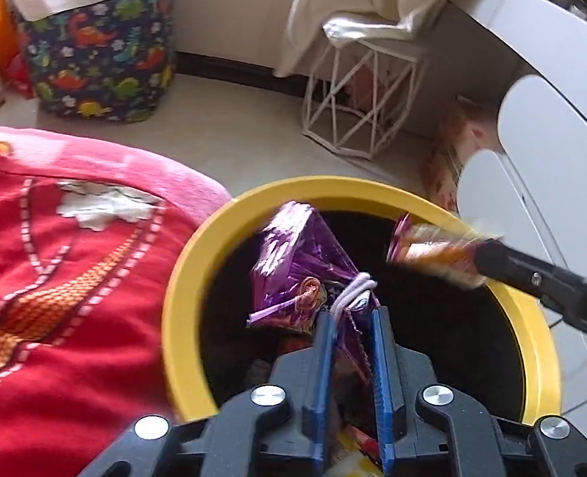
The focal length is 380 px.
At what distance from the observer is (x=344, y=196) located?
298 mm

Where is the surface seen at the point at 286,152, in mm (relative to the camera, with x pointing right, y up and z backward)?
(-25, 273, -1188)

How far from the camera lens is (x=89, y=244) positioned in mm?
226

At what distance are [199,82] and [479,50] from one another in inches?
41.81

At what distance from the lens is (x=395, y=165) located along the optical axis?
127.5 cm

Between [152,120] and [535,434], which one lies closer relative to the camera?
[535,434]

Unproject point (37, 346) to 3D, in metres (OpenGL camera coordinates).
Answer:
(-0.146, -0.059, -0.169)

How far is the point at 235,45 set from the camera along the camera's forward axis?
128.1 centimetres

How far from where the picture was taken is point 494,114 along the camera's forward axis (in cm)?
108.1

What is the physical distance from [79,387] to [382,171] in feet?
3.893

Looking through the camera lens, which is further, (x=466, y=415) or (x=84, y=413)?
(x=84, y=413)

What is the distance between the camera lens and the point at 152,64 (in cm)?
102.7

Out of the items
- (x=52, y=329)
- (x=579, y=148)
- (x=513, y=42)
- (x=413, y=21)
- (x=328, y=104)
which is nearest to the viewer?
(x=52, y=329)

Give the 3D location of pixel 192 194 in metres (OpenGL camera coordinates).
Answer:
(-0.090, 0.038, -0.325)

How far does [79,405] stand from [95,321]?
0.050 meters

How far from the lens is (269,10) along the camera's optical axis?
117.1 centimetres

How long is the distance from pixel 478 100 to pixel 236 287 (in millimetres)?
1278

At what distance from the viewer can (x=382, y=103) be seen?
3.514ft

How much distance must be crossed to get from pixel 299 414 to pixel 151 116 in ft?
4.167

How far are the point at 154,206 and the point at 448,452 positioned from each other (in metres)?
0.254

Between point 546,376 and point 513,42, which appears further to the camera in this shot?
point 513,42

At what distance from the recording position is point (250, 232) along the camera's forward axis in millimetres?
262

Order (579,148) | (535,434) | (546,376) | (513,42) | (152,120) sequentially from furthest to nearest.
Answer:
(152,120) > (513,42) > (579,148) > (546,376) > (535,434)
